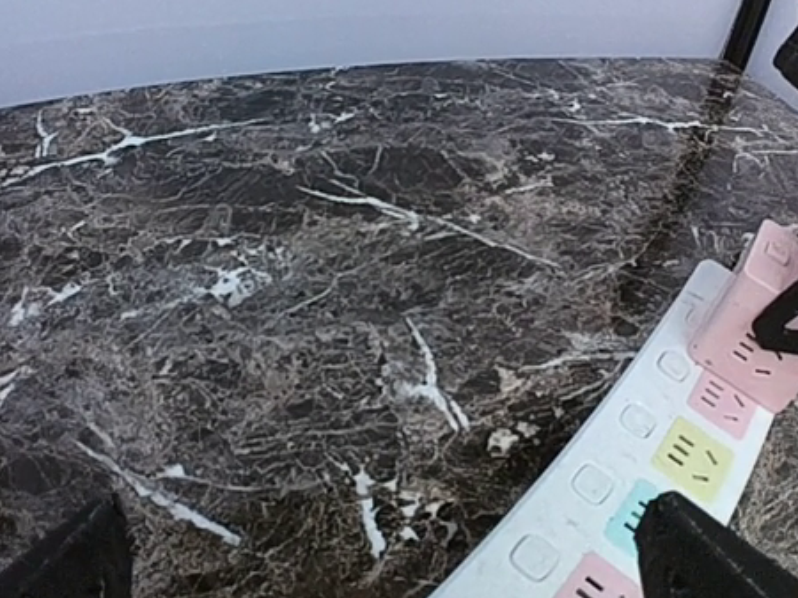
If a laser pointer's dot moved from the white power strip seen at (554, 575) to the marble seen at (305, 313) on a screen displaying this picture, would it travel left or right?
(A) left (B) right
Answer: (A) left
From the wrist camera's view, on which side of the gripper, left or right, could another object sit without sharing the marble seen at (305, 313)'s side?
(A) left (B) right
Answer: (B) right
